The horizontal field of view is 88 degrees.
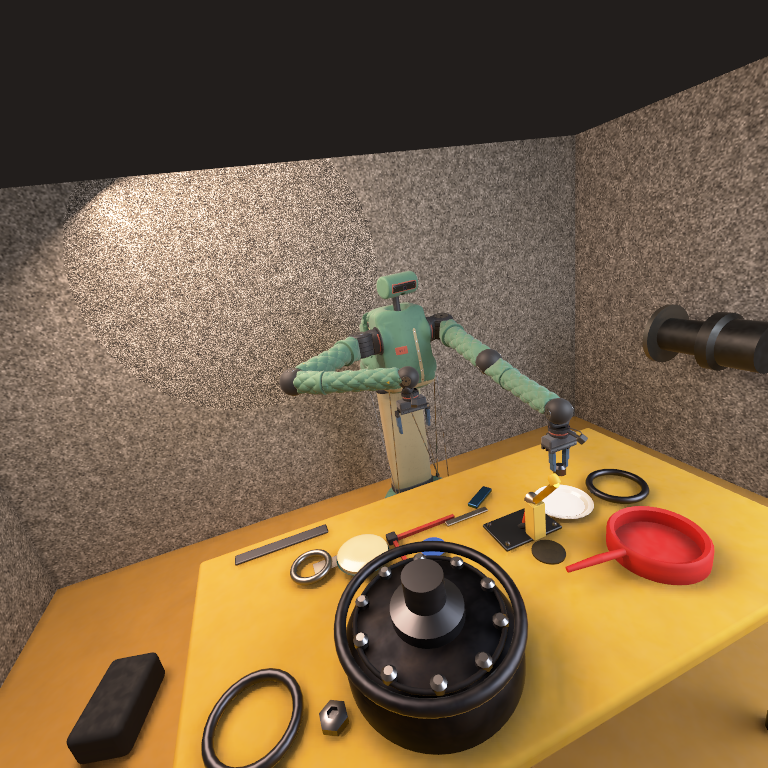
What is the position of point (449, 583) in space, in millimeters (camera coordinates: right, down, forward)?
(164, 500, 988)

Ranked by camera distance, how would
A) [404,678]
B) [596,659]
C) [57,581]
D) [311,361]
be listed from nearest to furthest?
[404,678] → [596,659] → [311,361] → [57,581]

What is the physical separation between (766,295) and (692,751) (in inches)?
85.28

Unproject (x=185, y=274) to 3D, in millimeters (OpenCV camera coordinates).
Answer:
(-1195, -659, 2375)

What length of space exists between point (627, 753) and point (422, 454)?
1.592 metres

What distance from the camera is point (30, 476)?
237.6 centimetres

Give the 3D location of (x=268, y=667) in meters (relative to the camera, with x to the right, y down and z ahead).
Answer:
(-0.298, 0.732, 1.018)

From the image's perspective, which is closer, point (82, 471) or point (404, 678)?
point (404, 678)

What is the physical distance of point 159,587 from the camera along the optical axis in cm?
246.7

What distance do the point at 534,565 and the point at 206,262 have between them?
2335 millimetres

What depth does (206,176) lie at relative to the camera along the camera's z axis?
2283 millimetres

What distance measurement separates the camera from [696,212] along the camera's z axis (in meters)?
2.360

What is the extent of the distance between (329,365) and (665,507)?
1.387 metres

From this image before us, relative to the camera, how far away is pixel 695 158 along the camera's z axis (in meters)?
2.295

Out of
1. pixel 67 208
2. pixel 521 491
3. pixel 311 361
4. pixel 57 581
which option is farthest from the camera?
pixel 57 581

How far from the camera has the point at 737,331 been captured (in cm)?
201.4

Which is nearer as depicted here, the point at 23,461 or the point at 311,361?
the point at 311,361

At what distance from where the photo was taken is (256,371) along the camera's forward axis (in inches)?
104.71

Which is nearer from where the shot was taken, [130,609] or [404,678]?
[404,678]

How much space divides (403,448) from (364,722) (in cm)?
171.0

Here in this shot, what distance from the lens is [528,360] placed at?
3.397 metres

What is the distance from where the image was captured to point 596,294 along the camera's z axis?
3.177m

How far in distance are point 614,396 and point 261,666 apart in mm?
3216
